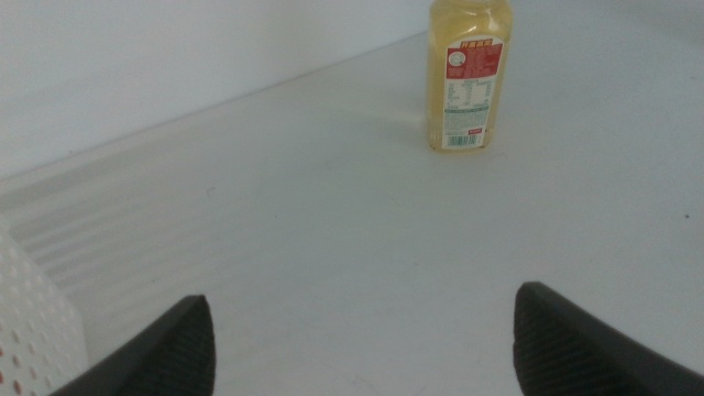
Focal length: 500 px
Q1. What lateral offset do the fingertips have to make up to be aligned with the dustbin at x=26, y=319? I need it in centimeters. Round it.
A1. From here, 20 cm to the left.

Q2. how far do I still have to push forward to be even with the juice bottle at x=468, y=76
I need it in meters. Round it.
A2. Around 0.29 m to go.

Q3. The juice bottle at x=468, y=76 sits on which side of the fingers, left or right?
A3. The juice bottle at x=468, y=76? right.

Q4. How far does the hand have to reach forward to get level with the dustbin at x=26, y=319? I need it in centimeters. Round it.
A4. 16 cm or so.

